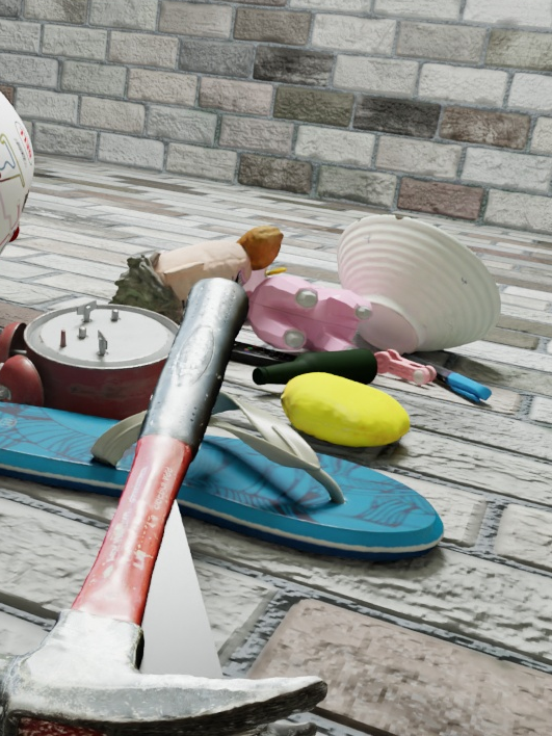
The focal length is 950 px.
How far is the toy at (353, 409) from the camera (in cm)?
68.4
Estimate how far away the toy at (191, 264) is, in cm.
88.0
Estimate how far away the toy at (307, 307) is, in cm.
90.8
